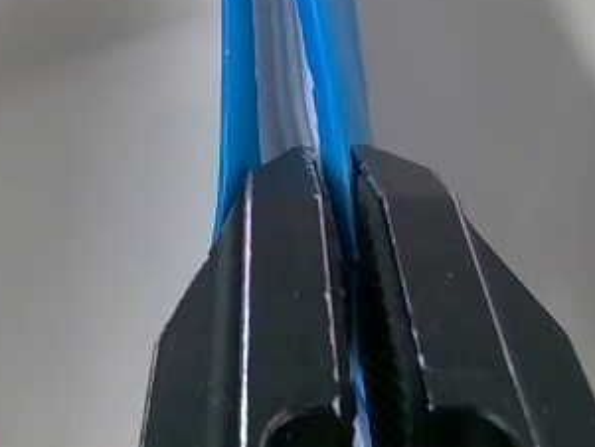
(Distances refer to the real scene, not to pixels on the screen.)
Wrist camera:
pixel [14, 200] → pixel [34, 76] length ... 5.4 centimeters
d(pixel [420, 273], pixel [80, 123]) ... 18.1 centimeters
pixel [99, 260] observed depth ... 19.6 centimeters
